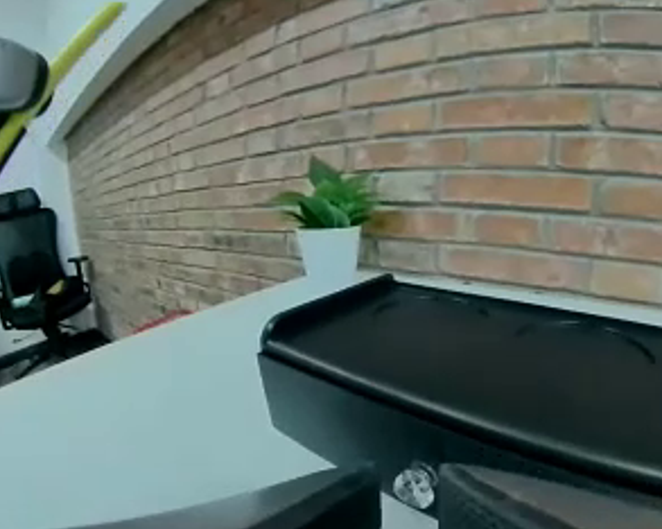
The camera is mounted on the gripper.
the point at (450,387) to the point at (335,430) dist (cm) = 7.3
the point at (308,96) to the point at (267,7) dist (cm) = 28.7
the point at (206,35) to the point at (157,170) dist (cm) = 54.8
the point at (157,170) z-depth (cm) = 126.2
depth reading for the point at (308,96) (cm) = 69.9
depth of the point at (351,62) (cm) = 61.3
